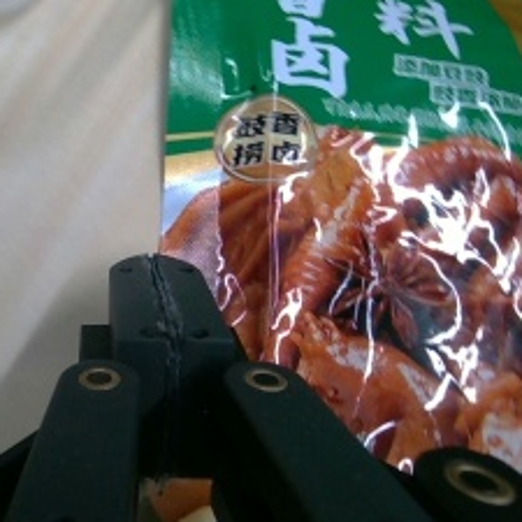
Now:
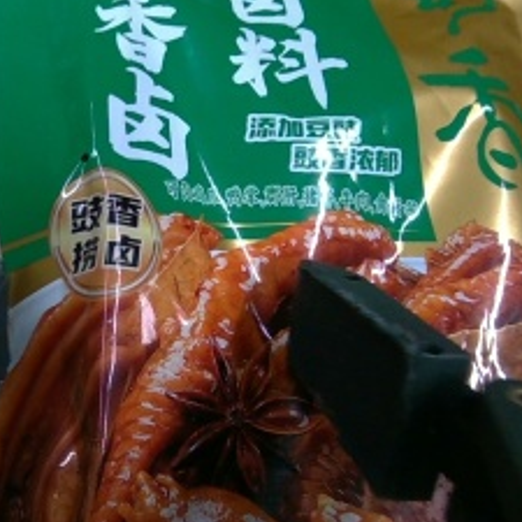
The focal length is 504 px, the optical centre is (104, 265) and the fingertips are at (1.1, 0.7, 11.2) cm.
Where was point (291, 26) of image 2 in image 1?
out of view
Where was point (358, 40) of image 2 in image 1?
[478, 16]
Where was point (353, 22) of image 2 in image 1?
[472, 3]
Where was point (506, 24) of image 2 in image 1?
out of view
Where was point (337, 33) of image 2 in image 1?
[461, 9]
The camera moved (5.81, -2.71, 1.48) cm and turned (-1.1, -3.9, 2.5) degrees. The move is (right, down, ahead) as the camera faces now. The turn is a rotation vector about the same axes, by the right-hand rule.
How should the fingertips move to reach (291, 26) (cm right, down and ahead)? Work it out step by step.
Same point in image 1: out of view, so can't triangulate
Estimated depth: about 12.5 cm
Right of the camera = (x - centre x) * depth / focal length = (291 - 104) * 12.5 / 504 = 4.6 cm
Down from the camera = (y - centre y) * depth / focal length = (26 - 265) * 12.5 / 504 = -5.9 cm
From the fingertips = (right, down, depth) - fingertips = (4.6, -5.9, 12.5) - (1.1, 0.7, 11.2) = (3.5, -6.6, 1.3) cm
If I closed now, would that point be between the fingertips? no
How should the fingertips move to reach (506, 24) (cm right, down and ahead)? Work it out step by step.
Same point in image 1: out of view, so can't triangulate
Estimated depth: about 13.2 cm
Right of the camera: about 10.7 cm
Down from the camera: about -6.4 cm
From the fingertips = (right, down, depth) - fingertips = (10.7, -6.4, 13.2) - (1.1, 0.7, 11.2) = (9.6, -7.1, 2.0) cm
If I closed now, would that point be between the fingertips? no
